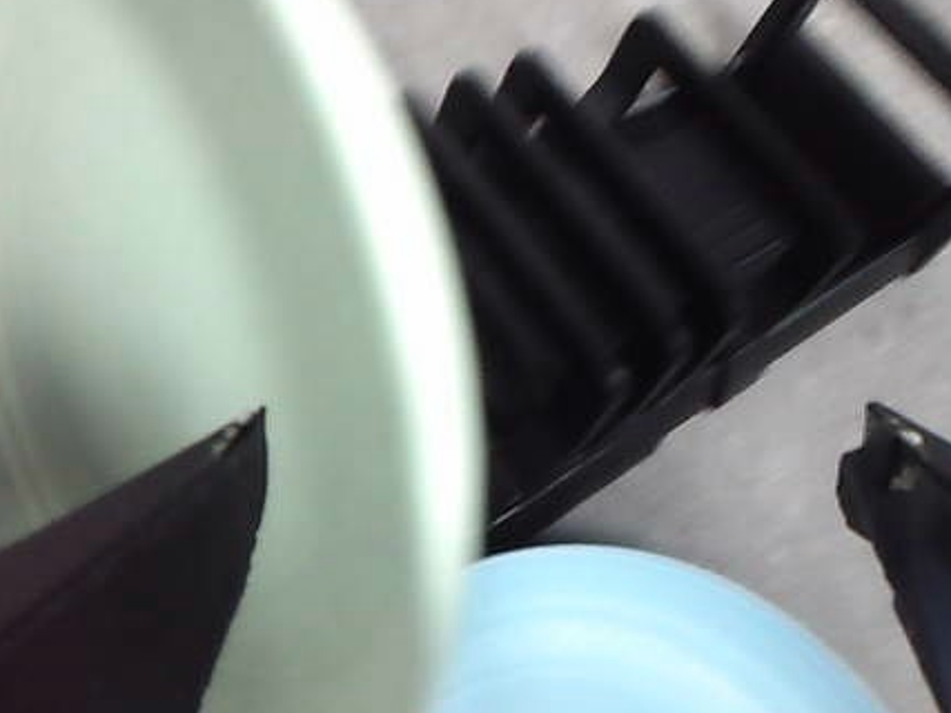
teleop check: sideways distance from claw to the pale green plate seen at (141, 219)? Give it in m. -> Roughly 0.085 m to the left for the pale green plate seen at (141, 219).
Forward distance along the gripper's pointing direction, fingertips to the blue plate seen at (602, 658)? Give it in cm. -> 12.1 cm from the fingertips.
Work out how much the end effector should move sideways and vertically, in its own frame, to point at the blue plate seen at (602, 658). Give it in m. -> The sideways and vertical offset from the gripper's axis to the blue plate seen at (602, 658) is 0.009 m to the right and 0.140 m down.
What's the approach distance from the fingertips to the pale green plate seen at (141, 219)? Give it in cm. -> About 8.5 cm along the axis.
